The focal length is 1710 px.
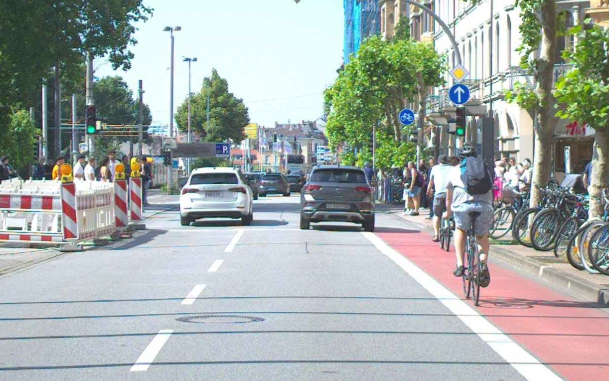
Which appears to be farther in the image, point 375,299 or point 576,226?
point 576,226

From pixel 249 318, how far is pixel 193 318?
55 centimetres

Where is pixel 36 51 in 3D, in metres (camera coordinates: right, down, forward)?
(-9.77, -5.01, 62.23)

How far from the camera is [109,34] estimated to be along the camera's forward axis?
60926 millimetres

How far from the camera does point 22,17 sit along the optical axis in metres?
59.4

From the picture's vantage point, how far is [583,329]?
16187 millimetres

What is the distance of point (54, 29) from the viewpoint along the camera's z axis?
196 ft

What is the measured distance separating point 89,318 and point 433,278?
749 centimetres

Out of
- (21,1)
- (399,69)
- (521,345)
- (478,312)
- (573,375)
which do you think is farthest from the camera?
(399,69)

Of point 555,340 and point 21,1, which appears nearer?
point 555,340

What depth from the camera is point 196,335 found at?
14928 millimetres

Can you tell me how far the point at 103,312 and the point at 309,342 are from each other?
146 inches

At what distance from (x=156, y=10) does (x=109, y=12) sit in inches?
96.5

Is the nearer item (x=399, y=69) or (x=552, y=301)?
(x=552, y=301)

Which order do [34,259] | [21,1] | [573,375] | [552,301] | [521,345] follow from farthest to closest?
[21,1], [34,259], [552,301], [521,345], [573,375]

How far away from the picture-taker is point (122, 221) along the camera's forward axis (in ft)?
117

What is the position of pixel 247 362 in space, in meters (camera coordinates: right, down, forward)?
(-0.42, 1.27, 12.73)

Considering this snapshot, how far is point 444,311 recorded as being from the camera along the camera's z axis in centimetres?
1761

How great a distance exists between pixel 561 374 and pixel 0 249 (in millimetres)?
19408

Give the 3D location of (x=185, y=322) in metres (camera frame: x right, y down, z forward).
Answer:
(-1.10, 1.22, 15.88)

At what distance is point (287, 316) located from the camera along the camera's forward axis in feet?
54.1

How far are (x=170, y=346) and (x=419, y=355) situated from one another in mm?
2060

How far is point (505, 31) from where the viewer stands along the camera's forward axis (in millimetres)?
75685
